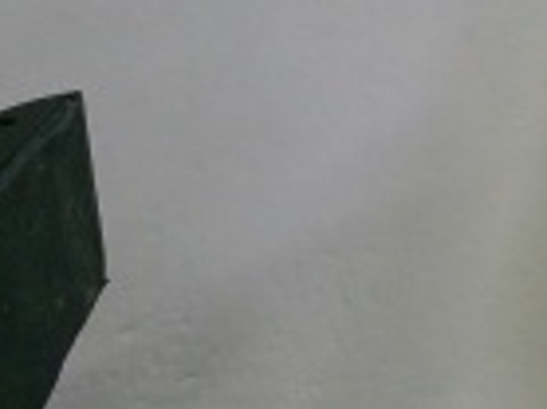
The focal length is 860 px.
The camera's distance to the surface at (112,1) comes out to 173 mm.
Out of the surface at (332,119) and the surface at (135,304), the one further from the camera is the surface at (332,119).
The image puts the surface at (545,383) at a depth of 153 mm.
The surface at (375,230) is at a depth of 161 mm.
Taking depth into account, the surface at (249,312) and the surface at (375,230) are 30 mm apart.
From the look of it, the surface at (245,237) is 155 mm from the camera.
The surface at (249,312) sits 148 mm from the camera.
